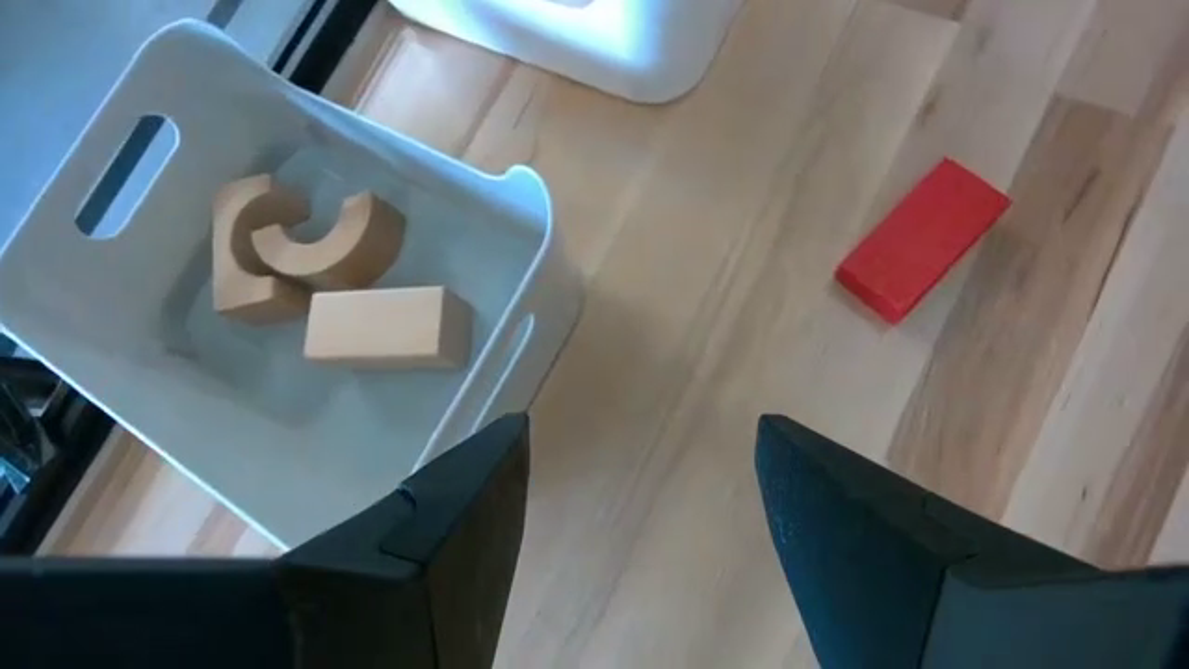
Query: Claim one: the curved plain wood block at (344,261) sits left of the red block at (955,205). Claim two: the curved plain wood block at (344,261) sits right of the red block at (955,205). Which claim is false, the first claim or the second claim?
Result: the second claim
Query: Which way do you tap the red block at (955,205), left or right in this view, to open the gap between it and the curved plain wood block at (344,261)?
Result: right
